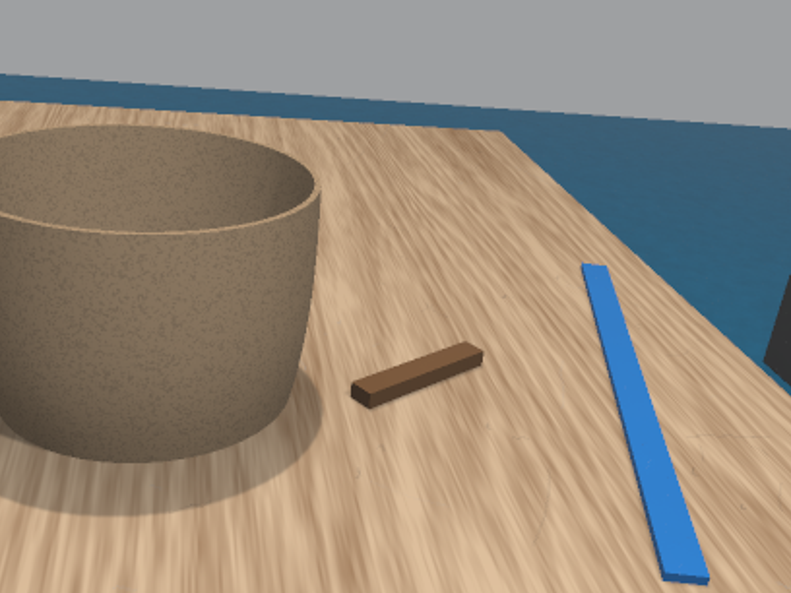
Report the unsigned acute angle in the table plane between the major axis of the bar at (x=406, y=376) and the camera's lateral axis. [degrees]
42
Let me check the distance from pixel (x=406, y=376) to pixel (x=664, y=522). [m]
0.11
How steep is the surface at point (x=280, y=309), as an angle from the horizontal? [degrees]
87
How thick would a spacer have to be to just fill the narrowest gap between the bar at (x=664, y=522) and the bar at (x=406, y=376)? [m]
0.05
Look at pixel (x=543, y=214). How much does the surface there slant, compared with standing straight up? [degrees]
90
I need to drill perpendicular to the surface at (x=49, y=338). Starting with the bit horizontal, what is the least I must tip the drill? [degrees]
3
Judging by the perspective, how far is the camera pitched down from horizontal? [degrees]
24
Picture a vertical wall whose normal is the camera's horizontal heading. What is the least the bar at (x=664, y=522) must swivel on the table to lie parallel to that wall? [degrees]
85
